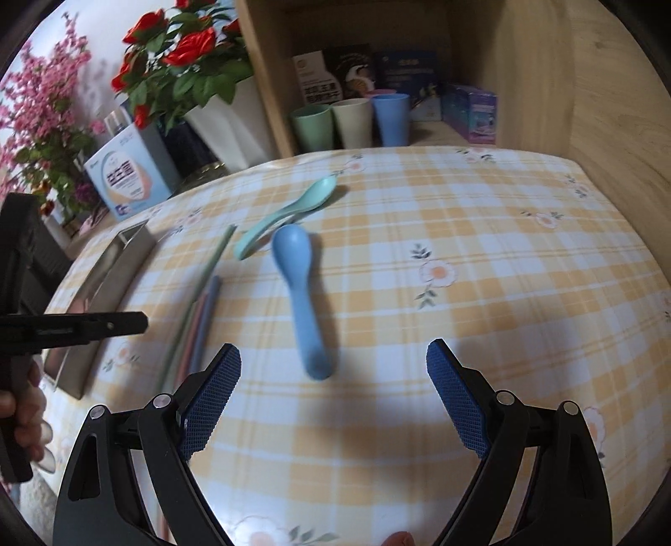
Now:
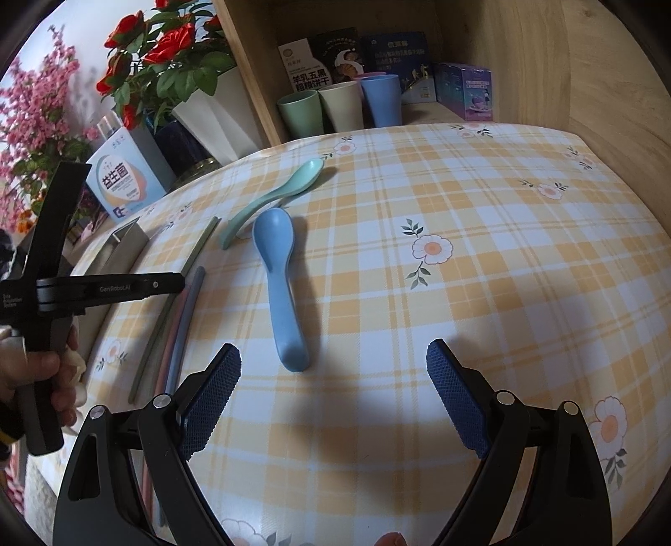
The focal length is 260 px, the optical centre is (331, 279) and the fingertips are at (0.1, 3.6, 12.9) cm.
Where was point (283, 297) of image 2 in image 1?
[304, 311]
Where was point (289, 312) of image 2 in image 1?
[311, 326]
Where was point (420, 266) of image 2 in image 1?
[428, 288]
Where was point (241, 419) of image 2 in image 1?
[265, 422]
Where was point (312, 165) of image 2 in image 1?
[325, 183]
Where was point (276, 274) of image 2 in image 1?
[297, 289]
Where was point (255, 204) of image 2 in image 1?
[271, 218]
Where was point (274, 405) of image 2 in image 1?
[297, 410]
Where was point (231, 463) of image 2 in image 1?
[255, 463]
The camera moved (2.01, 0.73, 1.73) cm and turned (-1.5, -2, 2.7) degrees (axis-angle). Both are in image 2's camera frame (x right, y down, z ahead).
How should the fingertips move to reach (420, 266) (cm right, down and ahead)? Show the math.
Match in image 1: (428, 288)
Lens distortion: small
With the camera's turn undone = (428, 288) rotated by (1.5, 2, -2.7) degrees = (439, 276)
Shift in x = 439 − 420 = 19 px
Pixels from centre = 439 − 331 = 108 px
Depth = (focal length × move right − pixels from centre × move ahead) ÷ shift = (260 × 2.01 − 108 × 1.73) ÷ 19 = (522.6 − 186.84) ÷ 19 = 335.76 ÷ 19 = 17.7 cm
Right of the camera ≈ 6.3 cm
Down from the camera ≈ -0.9 cm
Offset = (right, down, depth) − fingertips = (6.3, -0.9, 17.7) − (0.1, 3.6, 12.9) = (6.2, -4.5, 4.8) cm
If I closed now, would that point be between the fingertips? no
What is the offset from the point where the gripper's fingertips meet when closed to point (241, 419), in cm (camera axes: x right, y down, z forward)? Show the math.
Match in image 1: (265, 422)
Lens distortion: too large to triangulate
Depth by eye ≈ 13.0 cm
Right of the camera ≈ -5.3 cm
Down from the camera ≈ 8.2 cm
Offset = (right, down, depth) − fingertips = (-5.3, 8.2, 13.0) − (0.1, 3.6, 12.9) = (-5.4, 4.6, 0.1) cm
If I closed now, would that point be between the fingertips? no
